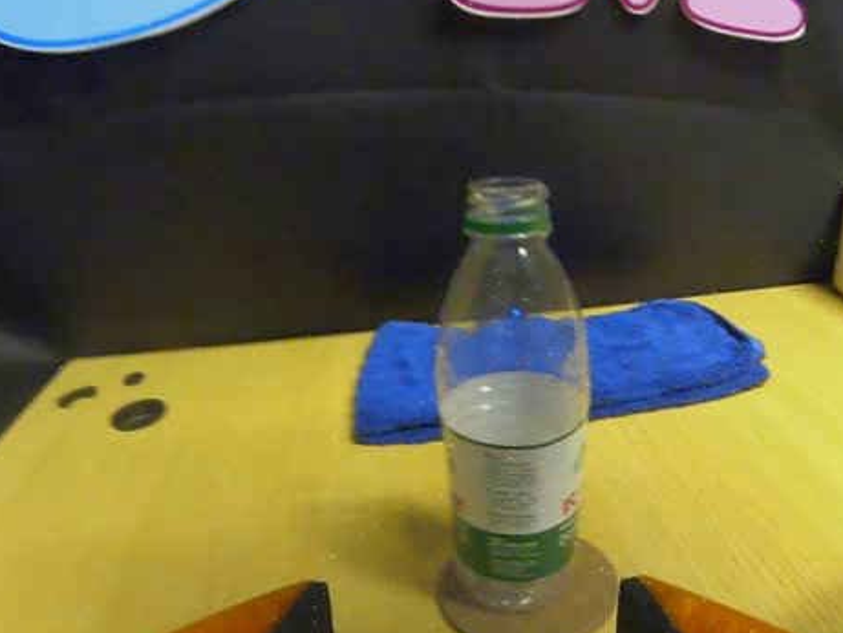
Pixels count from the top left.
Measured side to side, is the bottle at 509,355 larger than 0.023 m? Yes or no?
Yes.

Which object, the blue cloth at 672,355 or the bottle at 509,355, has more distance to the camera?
The blue cloth.

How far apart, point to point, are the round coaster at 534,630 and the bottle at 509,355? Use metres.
About 0.172 m.

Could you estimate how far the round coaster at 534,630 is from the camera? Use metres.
About 0.258 m.

